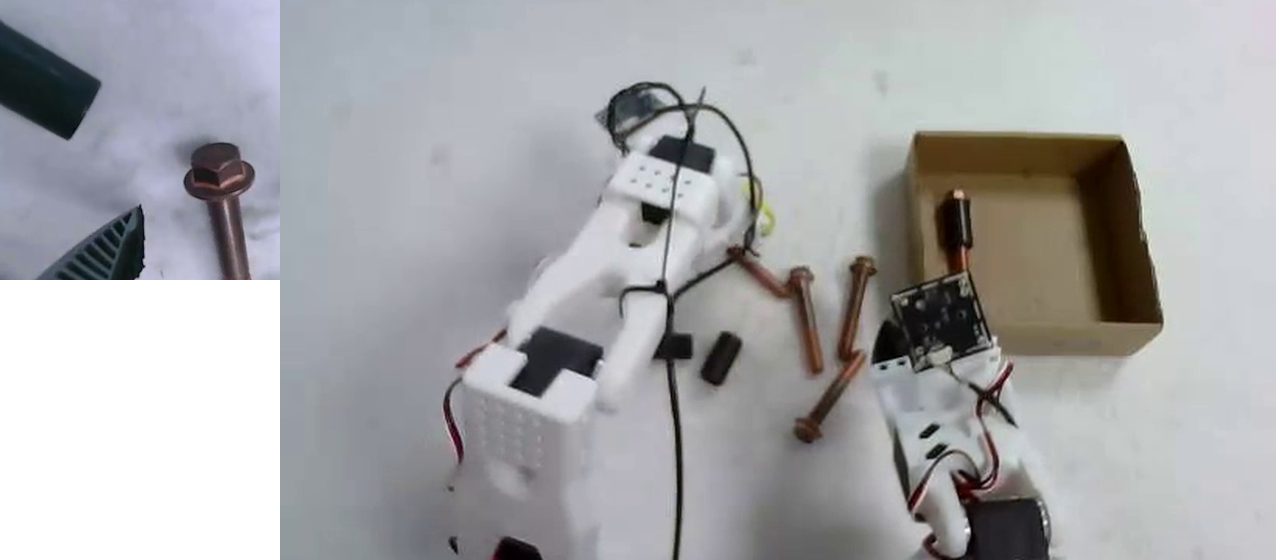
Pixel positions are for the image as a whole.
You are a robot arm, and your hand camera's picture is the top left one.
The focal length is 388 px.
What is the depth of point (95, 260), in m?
0.102
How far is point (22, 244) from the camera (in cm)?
13.6
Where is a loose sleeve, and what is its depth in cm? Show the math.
Position in the image: (18, 73)
Endpoints: (0, 103), (33, 41)
Apparent size = √((33 - 0)² + (103 - 41)²) = 70 px
Actual size ≈ 2.0 cm
Distance from the camera = focal length · actual size / apparent size = 388 · 2.0 / 70 = 11.1 cm
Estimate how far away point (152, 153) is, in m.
0.129
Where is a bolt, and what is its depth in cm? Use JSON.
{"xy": [220, 179], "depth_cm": 11.8}
